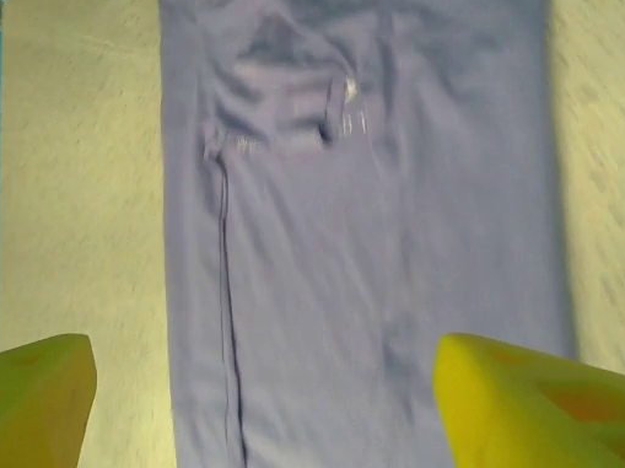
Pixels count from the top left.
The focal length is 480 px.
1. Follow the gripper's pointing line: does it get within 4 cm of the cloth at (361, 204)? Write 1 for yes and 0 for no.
0
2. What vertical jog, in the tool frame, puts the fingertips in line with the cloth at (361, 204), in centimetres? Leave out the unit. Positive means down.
8.2
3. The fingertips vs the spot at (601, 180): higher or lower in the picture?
lower
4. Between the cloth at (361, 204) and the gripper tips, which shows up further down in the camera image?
the gripper tips
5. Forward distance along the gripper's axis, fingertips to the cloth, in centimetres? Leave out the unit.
20.7
